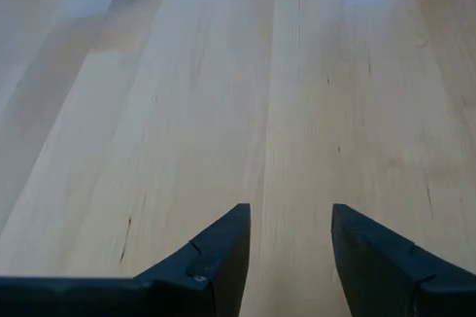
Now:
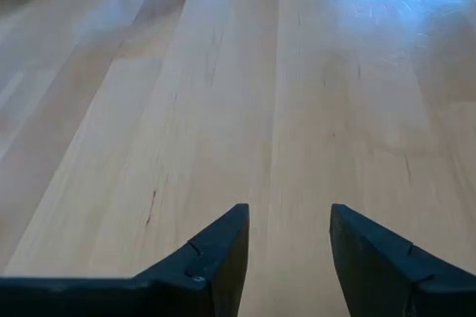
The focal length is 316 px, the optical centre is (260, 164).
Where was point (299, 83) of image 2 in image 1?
[298, 79]
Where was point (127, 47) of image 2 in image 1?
[103, 37]
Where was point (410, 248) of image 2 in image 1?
on the gripper
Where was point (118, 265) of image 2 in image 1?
hidden
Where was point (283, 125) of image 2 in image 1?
[278, 133]
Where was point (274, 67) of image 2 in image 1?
[269, 60]
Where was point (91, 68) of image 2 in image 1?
[63, 63]
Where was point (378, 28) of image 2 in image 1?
[391, 9]
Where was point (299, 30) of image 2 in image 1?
[298, 13]
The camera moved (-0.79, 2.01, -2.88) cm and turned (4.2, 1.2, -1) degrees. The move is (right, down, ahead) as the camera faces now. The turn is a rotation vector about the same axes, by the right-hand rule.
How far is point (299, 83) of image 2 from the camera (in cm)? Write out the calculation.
Same point in image 1: (298, 79)
Lens distortion: small
Without the rotation = (298, 79) rotated by (-4.2, -1.2, 1) degrees = (292, 104)
Shift in y = 104 - 83 = 21 px
Pixels from centre = 104 - 164 = -60 px
Depth = (focal length * move down - pixels from centre * move ahead) / shift = (316 * 2.01 - (-60) * (-2.88)) / 21 = (635.16 - 172.8) / 21 = 462.36 / 21 = 22.0 cm
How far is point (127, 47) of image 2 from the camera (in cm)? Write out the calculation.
Same point in image 1: (103, 37)
Lens distortion: small
Without the rotation = (103, 37) rotated by (-4.2, -1.2, 1) degrees = (101, 59)
Shift in x = 101 - 127 = -26 px
Pixels from centre = 101 - 260 = -159 px
Depth = (focal length * move right - pixels from centre * move ahead) / shift = (316 * (-0.79) - (-159) * (-2.88)) / (-26) = (-249.64 - 457.92) / (-26) = -707.56 / (-26) = 27.2 cm
